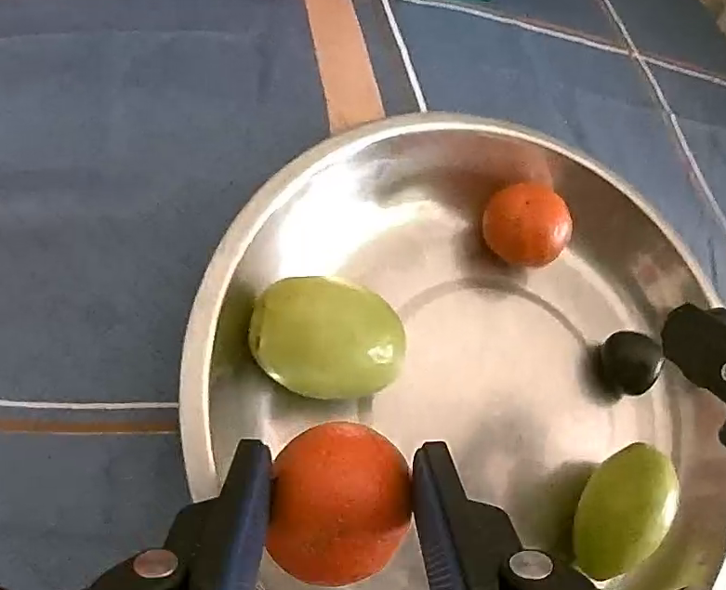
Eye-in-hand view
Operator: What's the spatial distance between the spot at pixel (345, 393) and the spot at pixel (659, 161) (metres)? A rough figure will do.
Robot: approximately 0.25m
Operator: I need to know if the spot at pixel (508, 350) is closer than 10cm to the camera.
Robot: no
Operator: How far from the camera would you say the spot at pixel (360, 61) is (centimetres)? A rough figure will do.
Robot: approximately 26cm
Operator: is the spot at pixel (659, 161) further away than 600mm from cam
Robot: no
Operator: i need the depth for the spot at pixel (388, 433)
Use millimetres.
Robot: approximately 196mm
